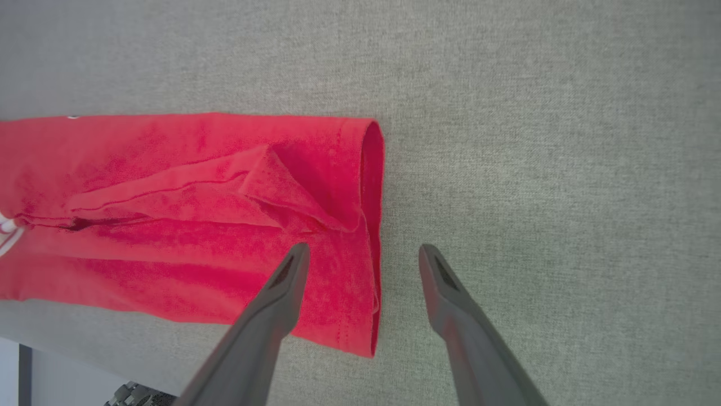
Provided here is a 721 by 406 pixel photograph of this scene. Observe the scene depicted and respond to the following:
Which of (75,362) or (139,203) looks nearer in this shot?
(139,203)

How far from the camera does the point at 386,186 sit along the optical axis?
152 millimetres

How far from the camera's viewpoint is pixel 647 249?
0.412ft

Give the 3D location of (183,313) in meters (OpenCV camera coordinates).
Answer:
(-0.114, 0.058, 0.177)

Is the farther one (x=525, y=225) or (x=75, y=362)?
(x=75, y=362)

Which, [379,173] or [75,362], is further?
[75,362]

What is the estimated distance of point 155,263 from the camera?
17.9 cm

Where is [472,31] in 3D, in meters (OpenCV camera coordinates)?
(0.057, -0.099, 0.142)

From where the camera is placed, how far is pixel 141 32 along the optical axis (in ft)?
0.64

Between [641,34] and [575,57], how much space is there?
0.03 m

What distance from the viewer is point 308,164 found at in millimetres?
131

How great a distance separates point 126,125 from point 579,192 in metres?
0.27

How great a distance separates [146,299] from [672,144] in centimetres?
30.4

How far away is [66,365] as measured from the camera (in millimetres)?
239

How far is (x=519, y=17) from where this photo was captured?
13.7 centimetres

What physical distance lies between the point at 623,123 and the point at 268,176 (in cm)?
16.4

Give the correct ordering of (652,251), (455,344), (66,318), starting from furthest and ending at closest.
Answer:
(66,318) → (652,251) → (455,344)

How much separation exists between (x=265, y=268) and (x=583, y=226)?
0.538ft

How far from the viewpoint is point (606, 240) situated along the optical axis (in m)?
0.13

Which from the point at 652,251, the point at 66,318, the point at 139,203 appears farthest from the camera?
the point at 66,318

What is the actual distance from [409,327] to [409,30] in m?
0.16

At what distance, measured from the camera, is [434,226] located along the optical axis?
147mm

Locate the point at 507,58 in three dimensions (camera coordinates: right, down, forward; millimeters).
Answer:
(73, -83, 138)
